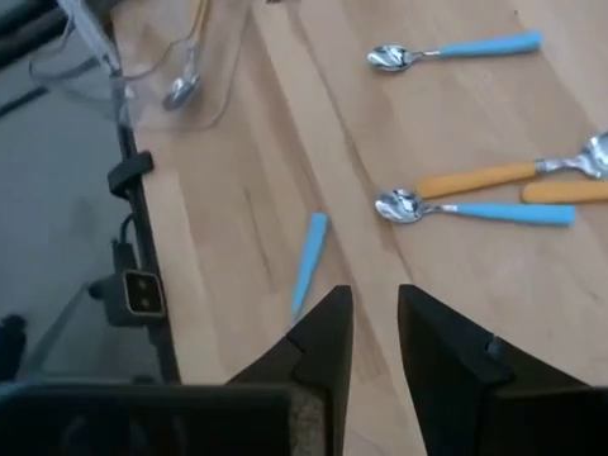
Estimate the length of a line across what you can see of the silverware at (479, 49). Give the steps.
Actual size ~ 15.6 cm
Endpoints: (367, 60), (540, 44)
Size in pixels = sqrt((540 - 367)**2 + (60 - 44)**2) = 174 px
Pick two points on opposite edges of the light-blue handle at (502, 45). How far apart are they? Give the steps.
Actual size ~ 8.8 cm
Endpoints: (440, 56), (541, 39)
Size in pixels = sqrt((541 - 440)**2 + (56 - 39)**2) = 102 px
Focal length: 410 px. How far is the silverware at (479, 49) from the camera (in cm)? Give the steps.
Distance from the camera = focal length * actual size / size in pixels = 410 * 15.6 / 174 = 36.8 cm
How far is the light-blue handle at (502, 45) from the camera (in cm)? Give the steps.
Distance from the camera = focal length * actual size / size in pixels = 410 * 8.8 / 102 = 35.4 cm
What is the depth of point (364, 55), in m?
0.42
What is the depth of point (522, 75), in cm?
36.4
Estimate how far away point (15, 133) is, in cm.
184.3
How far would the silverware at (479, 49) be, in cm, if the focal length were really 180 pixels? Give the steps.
Distance from the camera = focal length * actual size / size in pixels = 180 * 15.6 / 174 = 16.1 cm
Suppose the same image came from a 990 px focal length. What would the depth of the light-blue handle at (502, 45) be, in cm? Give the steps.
Distance from the camera = focal length * actual size / size in pixels = 990 * 8.8 / 102 = 85.4 cm
